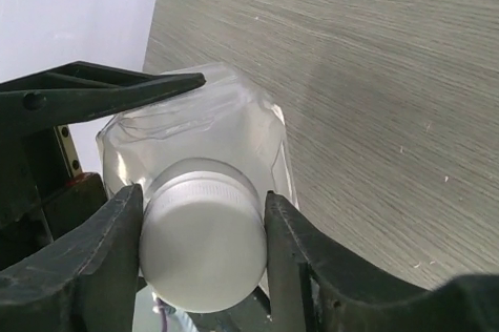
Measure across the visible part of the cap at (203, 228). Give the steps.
True span: about 4.2 cm
Edge pixels: (203, 171), (203, 312)
Apparent span = 312 - 171 = 141 px
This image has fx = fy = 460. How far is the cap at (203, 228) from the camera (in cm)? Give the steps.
Depth = focal length * true span / apparent span = 460 * 4.2 / 141 = 13.7 cm
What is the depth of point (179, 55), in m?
0.57
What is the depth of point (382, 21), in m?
0.30
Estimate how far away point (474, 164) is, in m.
0.24
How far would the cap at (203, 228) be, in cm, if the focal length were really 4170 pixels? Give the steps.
Depth = focal length * true span / apparent span = 4170 * 4.2 / 141 = 124.2 cm
